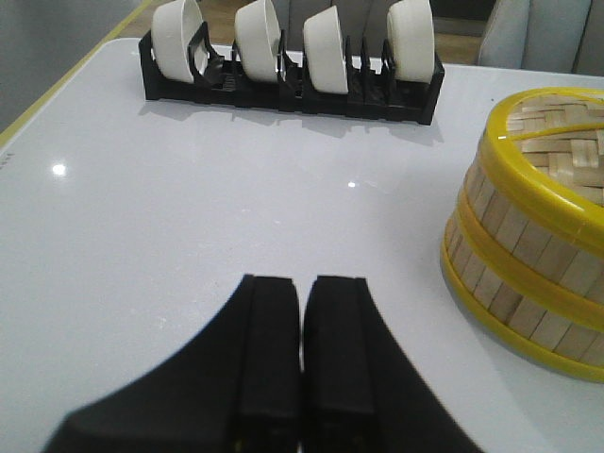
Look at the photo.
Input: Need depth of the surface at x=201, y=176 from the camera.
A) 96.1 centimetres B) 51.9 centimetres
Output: B)
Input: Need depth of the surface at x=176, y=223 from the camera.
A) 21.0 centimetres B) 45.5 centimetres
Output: B)
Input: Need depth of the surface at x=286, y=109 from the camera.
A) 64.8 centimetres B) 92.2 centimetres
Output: A)
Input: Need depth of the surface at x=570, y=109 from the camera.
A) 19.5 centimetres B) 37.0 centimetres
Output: B)
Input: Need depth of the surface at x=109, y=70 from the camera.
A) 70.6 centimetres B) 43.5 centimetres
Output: A)
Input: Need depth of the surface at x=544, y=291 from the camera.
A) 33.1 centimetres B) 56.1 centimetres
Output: A)
